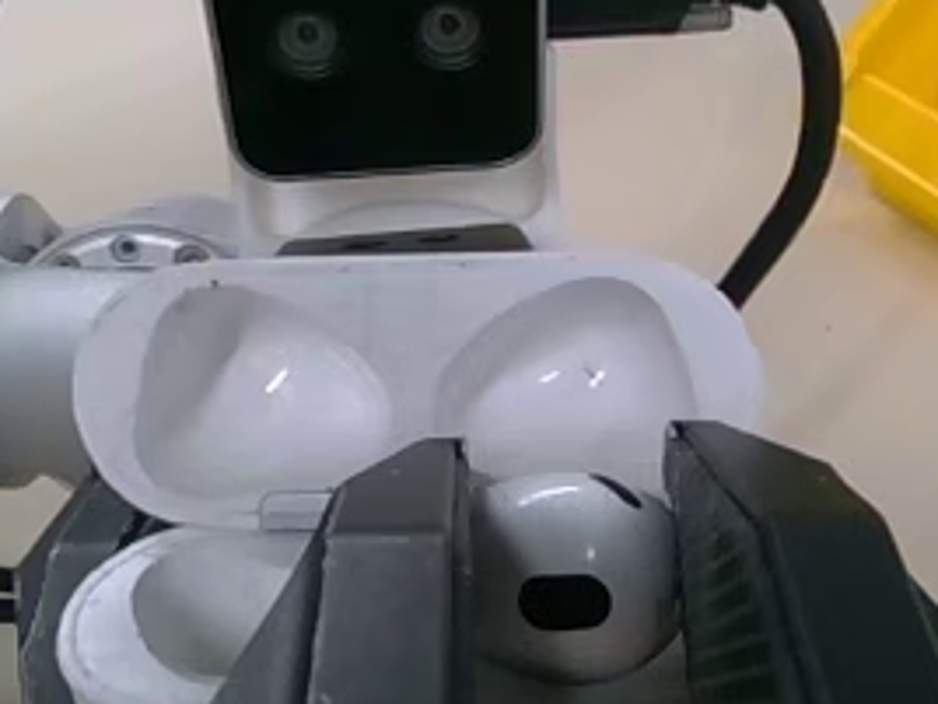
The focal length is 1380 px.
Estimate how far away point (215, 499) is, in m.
0.12
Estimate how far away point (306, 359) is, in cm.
12.1
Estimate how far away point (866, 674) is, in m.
0.07
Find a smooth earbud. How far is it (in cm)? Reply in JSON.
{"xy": [572, 544], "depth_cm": 9.6}
